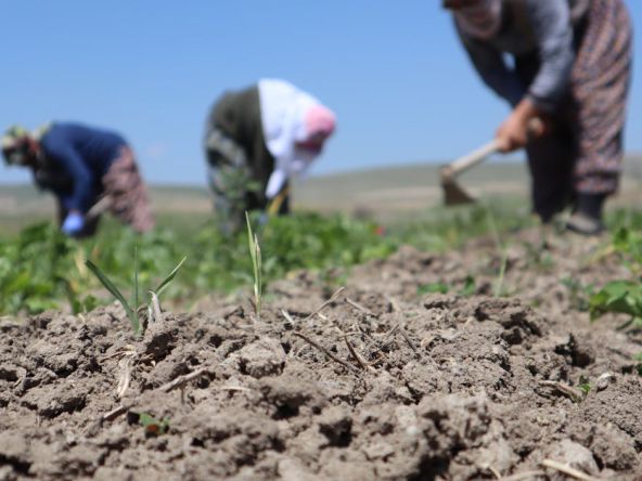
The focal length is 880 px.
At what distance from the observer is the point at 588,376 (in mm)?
2126

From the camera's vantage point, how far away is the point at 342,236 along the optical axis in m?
5.42

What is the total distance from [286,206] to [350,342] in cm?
654

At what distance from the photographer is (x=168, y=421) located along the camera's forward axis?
156 centimetres

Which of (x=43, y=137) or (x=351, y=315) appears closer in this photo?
(x=351, y=315)

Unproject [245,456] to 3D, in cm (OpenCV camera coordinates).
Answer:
(-12, 35, 145)

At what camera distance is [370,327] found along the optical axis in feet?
6.68

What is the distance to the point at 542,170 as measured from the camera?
709cm

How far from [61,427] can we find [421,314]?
3.13ft

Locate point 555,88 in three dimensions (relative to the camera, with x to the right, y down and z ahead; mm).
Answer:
(1606, -1042, 6022)

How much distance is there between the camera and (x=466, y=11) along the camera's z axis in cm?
618

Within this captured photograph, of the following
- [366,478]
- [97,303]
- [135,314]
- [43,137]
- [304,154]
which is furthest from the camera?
[43,137]

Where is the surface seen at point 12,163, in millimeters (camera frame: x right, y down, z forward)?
(-3393, -853, 9807)

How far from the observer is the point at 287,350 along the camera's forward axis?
1872 millimetres

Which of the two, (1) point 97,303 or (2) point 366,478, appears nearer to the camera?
(2) point 366,478

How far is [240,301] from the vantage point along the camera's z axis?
10.4ft

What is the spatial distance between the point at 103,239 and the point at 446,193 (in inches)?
99.3

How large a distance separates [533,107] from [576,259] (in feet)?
6.10

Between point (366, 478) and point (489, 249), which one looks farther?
point (489, 249)

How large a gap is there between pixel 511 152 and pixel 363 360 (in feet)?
15.3

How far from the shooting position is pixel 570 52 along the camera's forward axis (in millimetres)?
6055

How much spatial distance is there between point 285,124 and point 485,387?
588 cm

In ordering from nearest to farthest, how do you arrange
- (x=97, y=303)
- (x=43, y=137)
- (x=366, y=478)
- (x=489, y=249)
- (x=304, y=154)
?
1. (x=366, y=478)
2. (x=97, y=303)
3. (x=489, y=249)
4. (x=304, y=154)
5. (x=43, y=137)
